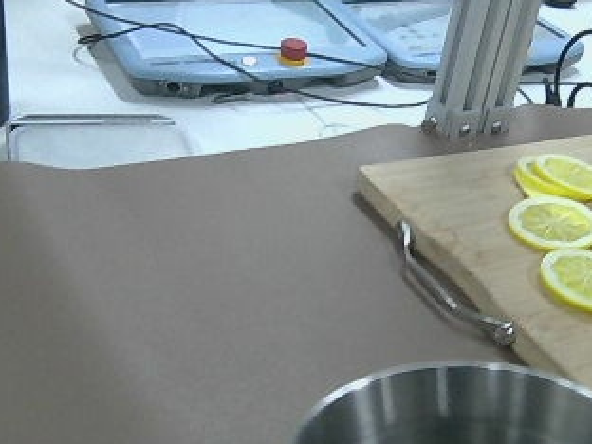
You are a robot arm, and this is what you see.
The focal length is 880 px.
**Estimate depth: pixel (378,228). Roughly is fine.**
I'd estimate 57 cm.

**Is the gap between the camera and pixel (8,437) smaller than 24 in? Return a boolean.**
true

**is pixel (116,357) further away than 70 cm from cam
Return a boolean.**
false

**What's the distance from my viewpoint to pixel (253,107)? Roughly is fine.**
Depth: 94 cm.

